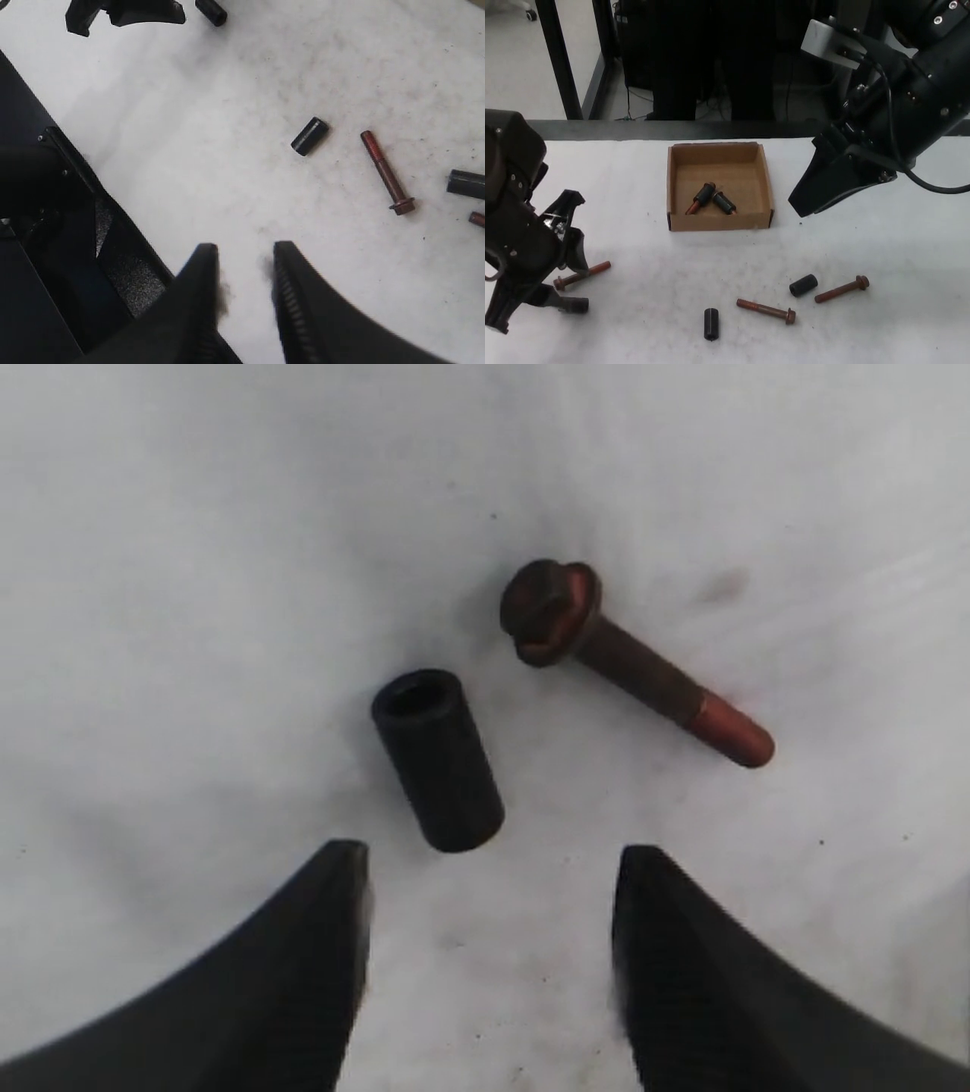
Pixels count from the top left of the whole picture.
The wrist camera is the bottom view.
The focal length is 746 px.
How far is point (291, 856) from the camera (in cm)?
16.5
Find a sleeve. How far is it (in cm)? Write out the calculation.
Pixel: (437, 758)
Opposite edges: (398, 776), (483, 745)
Apparent span = sqrt((483 - 398)^2 + (776 - 745)^2) = 90 px
Actual span ≈ 1.7 cm
Distance from the camera = focal length * actual span / apparent span = 746 * 1.7 / 90 = 14.1 cm
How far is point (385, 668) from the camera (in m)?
0.146
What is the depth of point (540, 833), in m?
0.176
